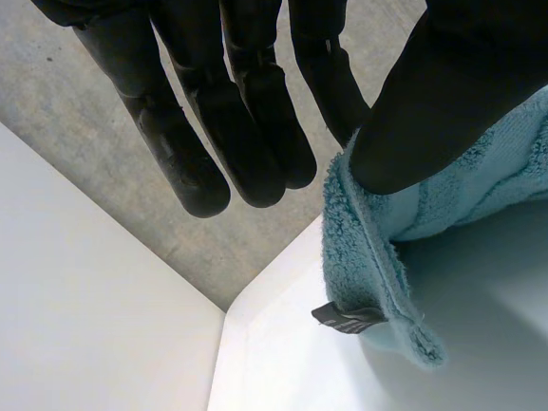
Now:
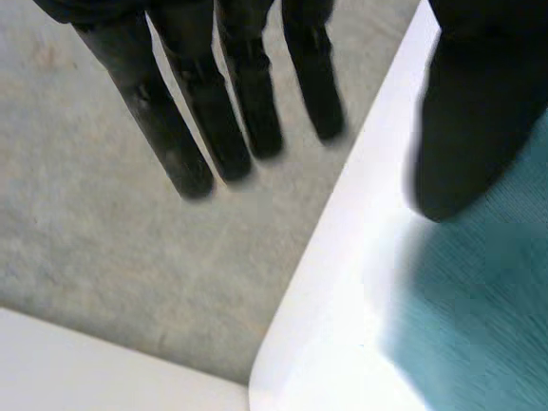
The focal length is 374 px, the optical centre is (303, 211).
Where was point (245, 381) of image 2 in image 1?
[225, 309]
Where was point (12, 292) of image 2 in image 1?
[76, 170]
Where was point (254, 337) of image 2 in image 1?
[244, 276]
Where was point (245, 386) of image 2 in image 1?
[224, 313]
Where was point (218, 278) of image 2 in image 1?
[234, 220]
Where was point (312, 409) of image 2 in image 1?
[277, 331]
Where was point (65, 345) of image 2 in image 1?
[103, 225]
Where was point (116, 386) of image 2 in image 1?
[132, 269]
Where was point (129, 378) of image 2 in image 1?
[142, 267]
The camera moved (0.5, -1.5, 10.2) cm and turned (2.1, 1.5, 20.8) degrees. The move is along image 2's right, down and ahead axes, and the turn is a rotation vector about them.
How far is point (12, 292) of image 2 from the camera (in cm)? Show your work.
Same point in image 1: (76, 170)
Lens distortion: small
Without the rotation = (76, 170) rotated by (-2.1, -1.5, -20.8) degrees = (65, 269)
Shift in x = 65 − 12 = 53 px
Pixels from centre = 65 − 303 = -238 px
Depth = (focal length × move right − pixels from centre × move ahead) ÷ shift = (374 × 0.5 − (-238) × 10.2) ÷ 53 = (187 − (-2427.6)) ÷ 53 = 2614.6 ÷ 53 = 49.3 cm
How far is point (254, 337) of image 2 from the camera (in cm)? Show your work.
Same point in image 1: (244, 276)
Lens distortion: small
Without the rotation = (244, 276) rotated by (-2.1, -1.5, -20.8) degrees = (263, 309)
Shift in y = 309 − 337 = -28 px
Pixels from centre = 309 − 211 = 98 px
Depth = (focal length × move down − pixels from centre × move ahead) ÷ shift = (374 × (-1.5) − 98 × 10.2) ÷ (-28) = (-561 − 999.6) ÷ (-28) = -1560.6 ÷ (-28) = 55.7 cm
